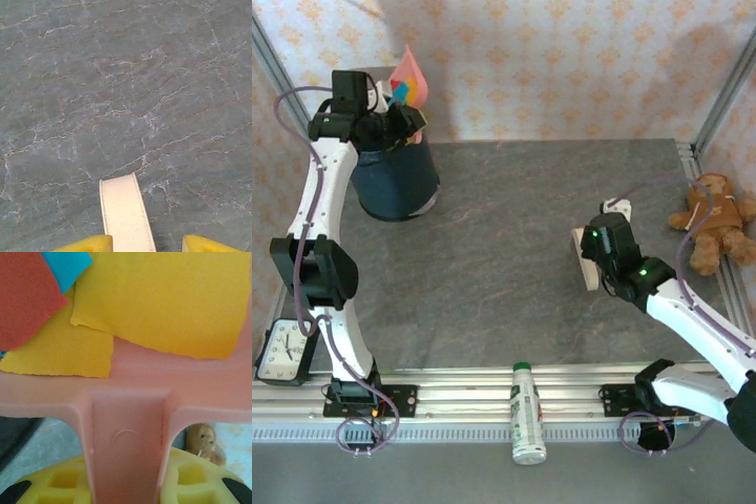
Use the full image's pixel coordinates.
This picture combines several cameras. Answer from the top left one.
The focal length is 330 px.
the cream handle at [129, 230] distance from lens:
16.6cm.
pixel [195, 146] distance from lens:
30.3cm.
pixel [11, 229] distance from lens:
29.7cm.
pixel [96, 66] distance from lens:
37.4cm.
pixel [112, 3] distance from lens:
42.3cm.
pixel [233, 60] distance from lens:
34.4cm.
